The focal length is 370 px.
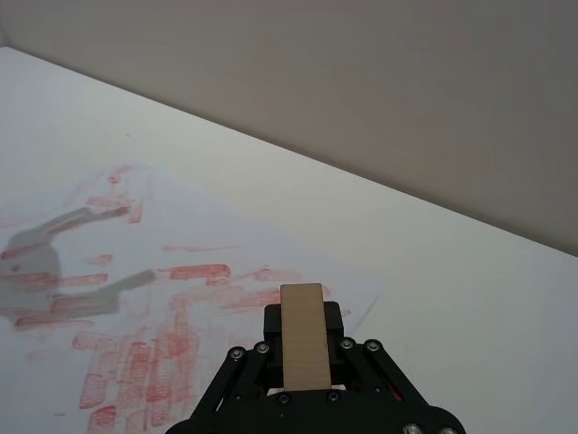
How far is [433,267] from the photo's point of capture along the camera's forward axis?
11.36 inches

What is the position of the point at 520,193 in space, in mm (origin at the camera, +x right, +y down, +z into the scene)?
(193, -19, 304)

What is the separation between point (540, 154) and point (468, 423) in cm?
20.4

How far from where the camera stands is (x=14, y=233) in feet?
0.94

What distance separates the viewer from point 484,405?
21.0 cm

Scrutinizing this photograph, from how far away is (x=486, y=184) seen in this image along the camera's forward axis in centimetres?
31.6

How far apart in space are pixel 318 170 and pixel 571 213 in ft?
0.73

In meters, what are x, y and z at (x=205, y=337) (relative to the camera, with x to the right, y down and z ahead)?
(-0.052, 0.075, 0.227)

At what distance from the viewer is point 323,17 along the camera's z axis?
32.3 centimetres

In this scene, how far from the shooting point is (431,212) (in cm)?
34.0

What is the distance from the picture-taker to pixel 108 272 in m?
0.26

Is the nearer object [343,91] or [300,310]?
[300,310]

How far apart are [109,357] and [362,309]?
162 millimetres

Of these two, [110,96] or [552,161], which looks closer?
[552,161]

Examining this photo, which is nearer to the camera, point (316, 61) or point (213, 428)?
point (213, 428)

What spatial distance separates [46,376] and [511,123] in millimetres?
354

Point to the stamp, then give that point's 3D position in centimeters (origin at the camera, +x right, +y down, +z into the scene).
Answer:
(305, 343), at (0.6, 4.8, 14.1)

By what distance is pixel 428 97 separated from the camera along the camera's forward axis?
30.7 cm
